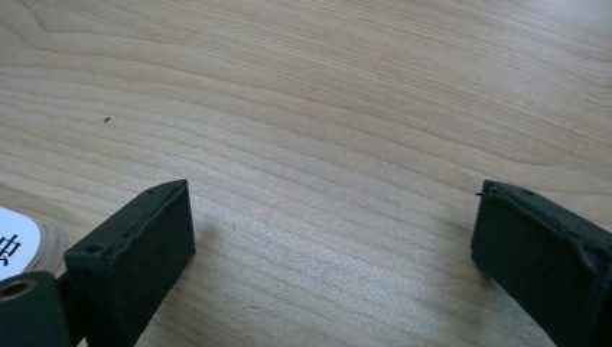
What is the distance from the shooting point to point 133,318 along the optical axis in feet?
0.200

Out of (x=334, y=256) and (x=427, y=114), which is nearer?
(x=334, y=256)

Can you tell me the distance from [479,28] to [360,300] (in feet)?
0.438

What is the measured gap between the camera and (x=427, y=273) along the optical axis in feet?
0.310

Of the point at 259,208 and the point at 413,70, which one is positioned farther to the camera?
the point at 413,70

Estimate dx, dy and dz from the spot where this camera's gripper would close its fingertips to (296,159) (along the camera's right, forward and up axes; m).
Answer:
(-0.012, 0.000, 0.011)

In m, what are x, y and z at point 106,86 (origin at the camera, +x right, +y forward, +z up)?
(-0.082, 0.129, 0.036)

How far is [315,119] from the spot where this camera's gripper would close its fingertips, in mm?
29

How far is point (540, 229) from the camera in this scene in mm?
64

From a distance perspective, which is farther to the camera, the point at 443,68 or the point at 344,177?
the point at 443,68

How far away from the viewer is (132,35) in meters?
0.143

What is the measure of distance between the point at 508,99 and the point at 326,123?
74mm

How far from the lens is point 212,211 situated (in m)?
0.104

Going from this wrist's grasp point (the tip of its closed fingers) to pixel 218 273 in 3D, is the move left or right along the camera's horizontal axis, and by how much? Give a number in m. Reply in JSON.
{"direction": "left", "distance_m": 0.035}

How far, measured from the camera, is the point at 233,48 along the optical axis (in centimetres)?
13.8

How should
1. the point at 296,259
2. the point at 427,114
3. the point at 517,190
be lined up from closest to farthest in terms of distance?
1. the point at 517,190
2. the point at 296,259
3. the point at 427,114

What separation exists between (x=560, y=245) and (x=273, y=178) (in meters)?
0.079

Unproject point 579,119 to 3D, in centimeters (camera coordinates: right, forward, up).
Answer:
(10.6, 12.0, 2.1)

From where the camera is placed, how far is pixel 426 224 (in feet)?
0.332

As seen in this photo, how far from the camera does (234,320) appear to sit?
89 mm

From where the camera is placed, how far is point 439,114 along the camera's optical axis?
0.121 meters

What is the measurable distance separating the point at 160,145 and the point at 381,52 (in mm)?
99

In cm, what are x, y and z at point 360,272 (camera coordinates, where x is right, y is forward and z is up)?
(1.7, 9.5, -3.0)

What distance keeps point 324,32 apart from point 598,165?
0.388 feet

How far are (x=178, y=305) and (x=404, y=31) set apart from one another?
0.467 feet

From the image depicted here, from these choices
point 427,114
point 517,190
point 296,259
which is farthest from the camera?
point 427,114

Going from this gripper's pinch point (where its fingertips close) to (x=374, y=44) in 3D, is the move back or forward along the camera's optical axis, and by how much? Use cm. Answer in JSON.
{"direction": "forward", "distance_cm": 2.7}
